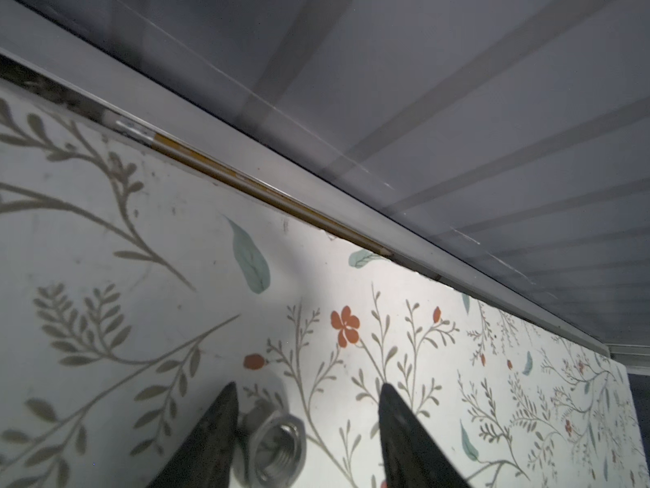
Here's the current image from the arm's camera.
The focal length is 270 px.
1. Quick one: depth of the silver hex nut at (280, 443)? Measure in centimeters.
10.3 centimeters
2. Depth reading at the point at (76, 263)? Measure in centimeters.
7.7 centimeters
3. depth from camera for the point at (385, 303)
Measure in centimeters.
15.7 centimeters
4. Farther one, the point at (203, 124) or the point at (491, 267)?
the point at (491, 267)
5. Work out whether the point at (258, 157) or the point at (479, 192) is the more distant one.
the point at (479, 192)
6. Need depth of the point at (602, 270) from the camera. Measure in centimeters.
24.5 centimeters
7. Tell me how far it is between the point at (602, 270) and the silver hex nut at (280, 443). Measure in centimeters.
29.1 centimeters
